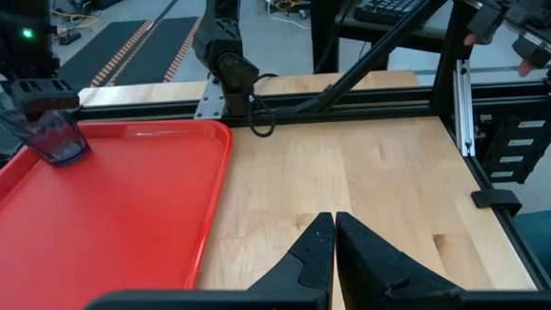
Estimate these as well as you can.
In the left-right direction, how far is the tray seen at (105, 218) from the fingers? left by 0.291 metres
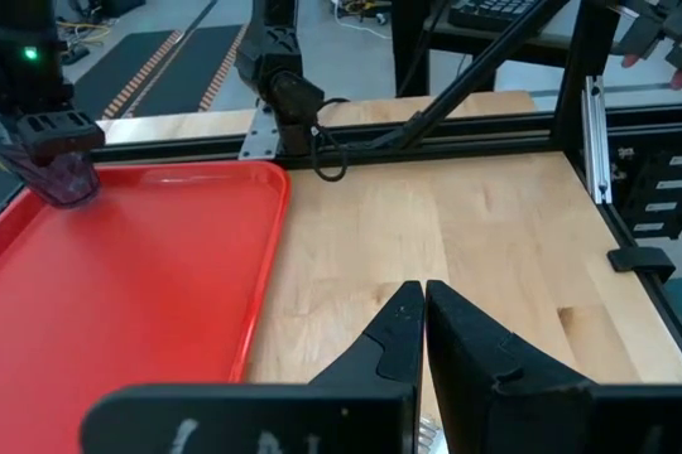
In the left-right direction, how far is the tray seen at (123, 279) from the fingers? left by 0.298 metres
